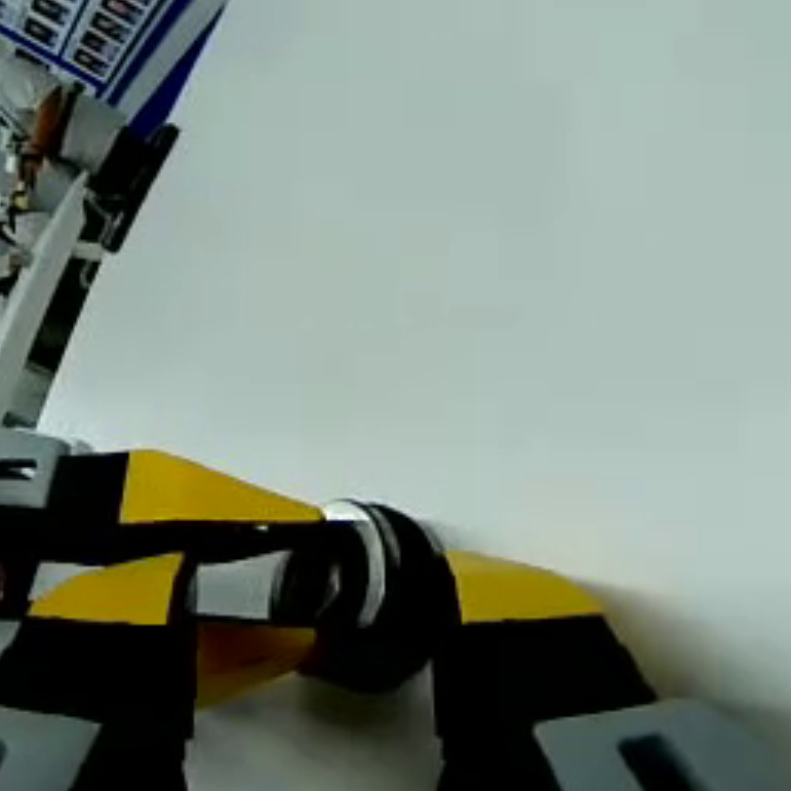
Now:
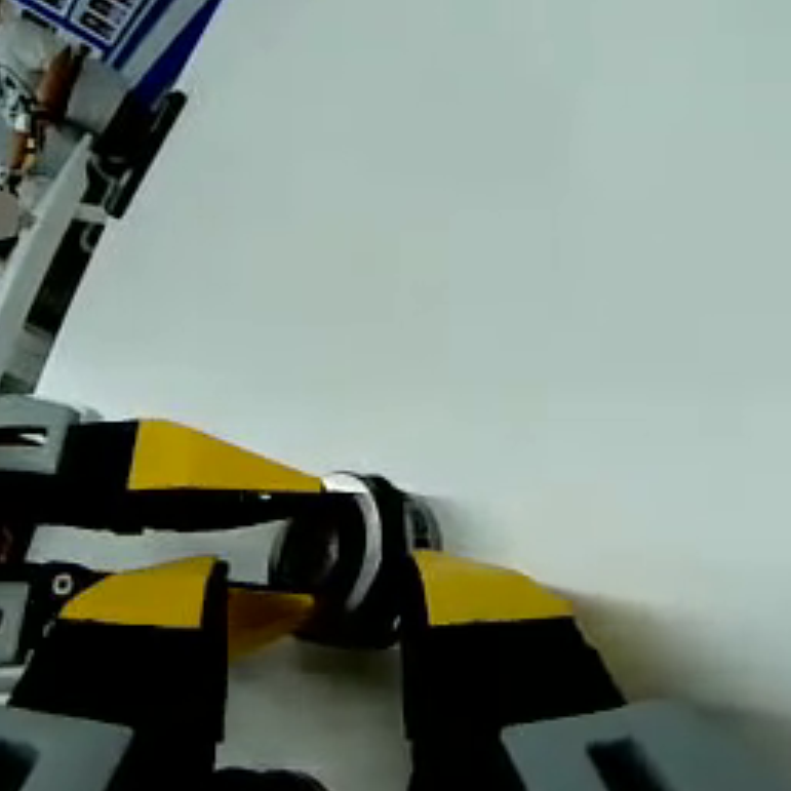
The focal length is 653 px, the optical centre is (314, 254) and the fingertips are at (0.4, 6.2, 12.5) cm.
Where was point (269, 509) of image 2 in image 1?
[267, 540]
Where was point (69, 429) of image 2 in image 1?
[59, 461]
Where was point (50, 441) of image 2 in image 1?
[39, 474]
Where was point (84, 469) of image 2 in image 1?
[74, 502]
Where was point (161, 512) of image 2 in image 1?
[154, 545]
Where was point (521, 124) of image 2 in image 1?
[512, 136]
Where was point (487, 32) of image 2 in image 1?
[474, 45]
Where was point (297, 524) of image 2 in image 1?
[296, 555]
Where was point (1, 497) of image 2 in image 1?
out of view
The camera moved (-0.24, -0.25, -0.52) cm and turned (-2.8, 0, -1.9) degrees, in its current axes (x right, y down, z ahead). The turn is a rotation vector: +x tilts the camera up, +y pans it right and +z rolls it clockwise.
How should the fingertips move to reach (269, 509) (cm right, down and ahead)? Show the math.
Same point in image 1: (267, 540)
Lens distortion: too large to triangulate
Depth ≈ 14.1 cm
Right of the camera ≈ -1.0 cm
Down from the camera ≈ 5.8 cm
From the fingertips = (right, down, depth) − fingertips = (-1.0, 5.8, 14.1) − (0.4, 6.2, 12.5) = (-1.4, -0.4, 1.6) cm
Would closing now pinch that exact spot? no
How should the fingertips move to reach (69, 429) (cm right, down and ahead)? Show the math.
Same point in image 1: (59, 461)
Lens distortion: too large to triangulate
Depth ≈ 15.9 cm
Right of the camera ≈ -6.5 cm
Down from the camera ≈ 4.6 cm
From the fingertips = (right, down, depth) − fingertips = (-6.5, 4.6, 15.9) − (0.4, 6.2, 12.5) = (-6.9, -1.6, 3.4) cm
Would closing now pinch that exact spot? no
